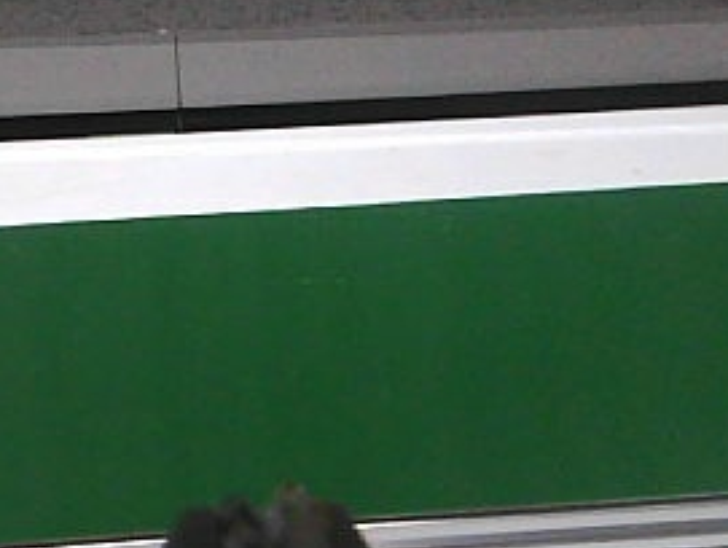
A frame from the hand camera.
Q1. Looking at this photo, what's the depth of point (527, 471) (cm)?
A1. 39.3 cm or so.

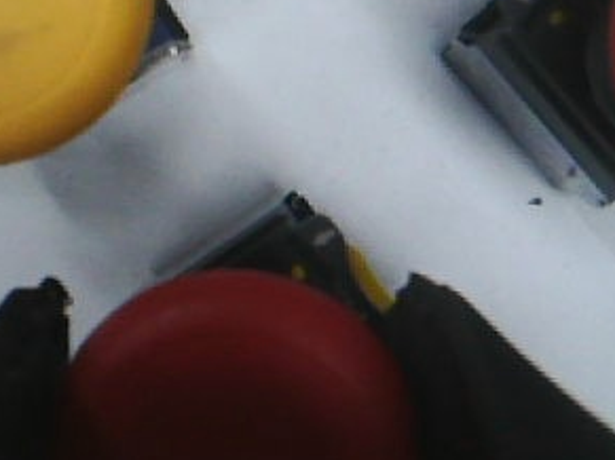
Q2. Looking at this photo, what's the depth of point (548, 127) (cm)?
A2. 16.0 cm or so.

